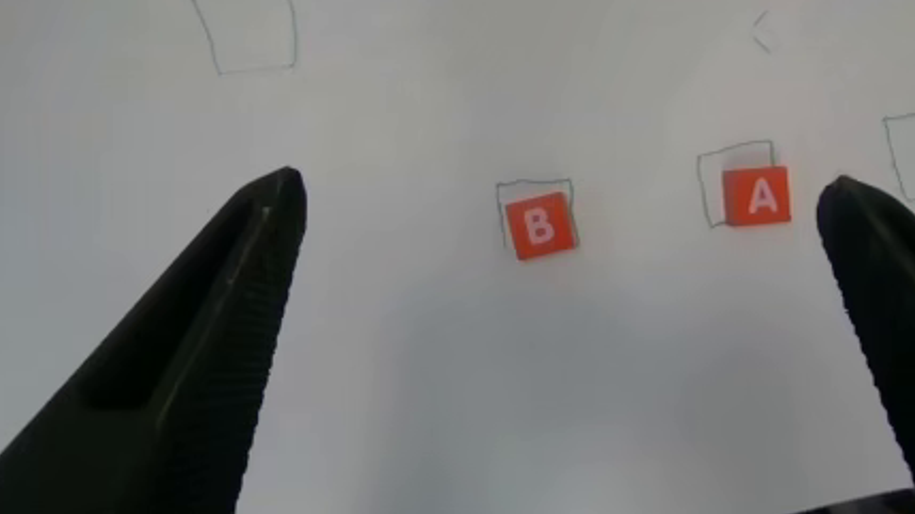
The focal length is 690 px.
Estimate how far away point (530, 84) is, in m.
0.36
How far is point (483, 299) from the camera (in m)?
0.36
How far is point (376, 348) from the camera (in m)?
0.36
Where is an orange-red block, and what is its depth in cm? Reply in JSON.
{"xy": [756, 184], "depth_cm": 35.6}
